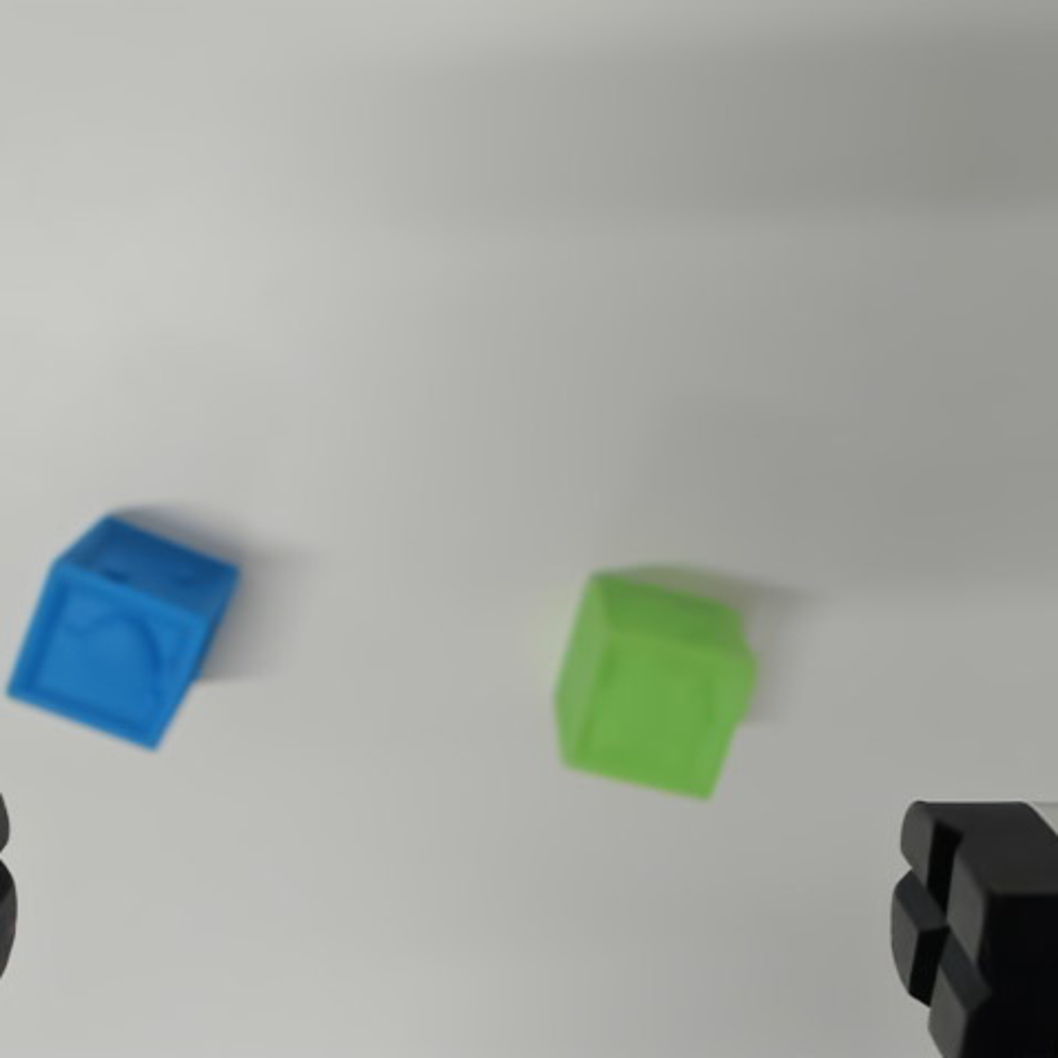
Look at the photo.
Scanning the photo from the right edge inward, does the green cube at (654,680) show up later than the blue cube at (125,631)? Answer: no
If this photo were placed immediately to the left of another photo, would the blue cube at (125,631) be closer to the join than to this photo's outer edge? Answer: no
